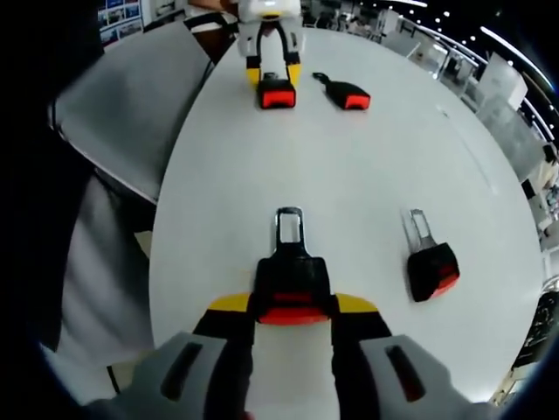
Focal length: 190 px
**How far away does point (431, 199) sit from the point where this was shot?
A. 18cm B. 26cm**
A

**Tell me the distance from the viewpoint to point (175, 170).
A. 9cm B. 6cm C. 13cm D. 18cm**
D

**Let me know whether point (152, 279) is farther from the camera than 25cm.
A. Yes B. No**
B

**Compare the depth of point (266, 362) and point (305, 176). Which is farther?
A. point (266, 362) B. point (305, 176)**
B

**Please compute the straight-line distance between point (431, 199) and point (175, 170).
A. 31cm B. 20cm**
A

